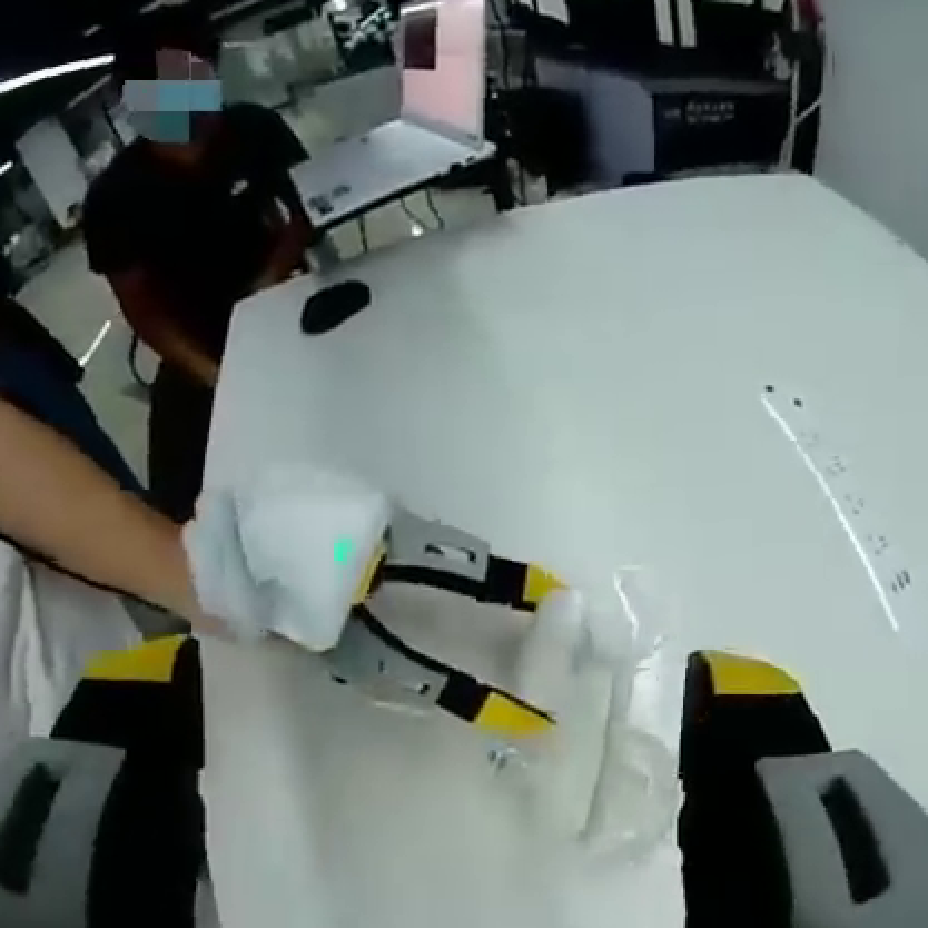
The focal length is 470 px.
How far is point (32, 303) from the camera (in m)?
3.704
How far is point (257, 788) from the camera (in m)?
0.259
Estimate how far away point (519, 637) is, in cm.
30.6
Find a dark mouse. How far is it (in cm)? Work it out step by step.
Pixel: (332, 305)
Edge pixels: (300, 327), (363, 285)
Apparent span = sqrt((363 - 300)^2 + (327 - 285)^2) = 76 px
Physical span: about 10.0 cm
Distance from the camera = focal length * physical span / apparent span = 470 * 10.0 / 76 = 61.8 cm
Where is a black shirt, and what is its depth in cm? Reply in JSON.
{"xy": [190, 223], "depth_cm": 70.9}
